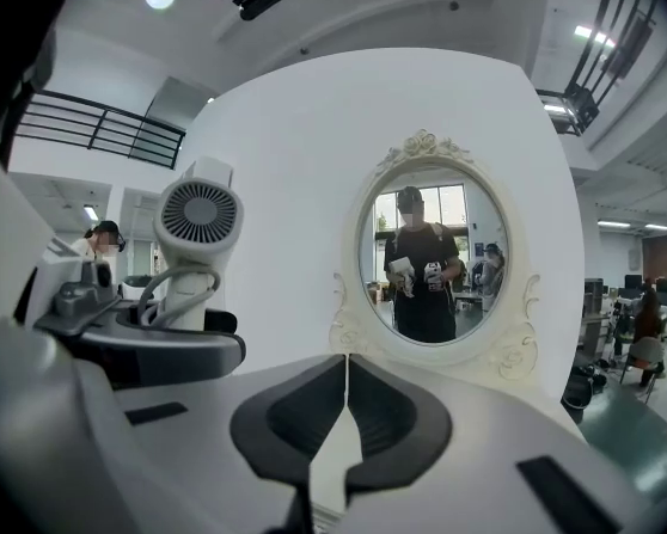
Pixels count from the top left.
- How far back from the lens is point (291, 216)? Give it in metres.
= 0.754
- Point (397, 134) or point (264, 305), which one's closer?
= point (397, 134)
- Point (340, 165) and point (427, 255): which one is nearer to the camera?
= point (427, 255)
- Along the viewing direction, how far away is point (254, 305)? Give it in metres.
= 0.900
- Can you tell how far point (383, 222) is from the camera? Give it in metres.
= 0.568
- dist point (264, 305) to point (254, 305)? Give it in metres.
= 0.096
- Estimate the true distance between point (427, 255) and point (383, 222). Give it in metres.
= 0.177
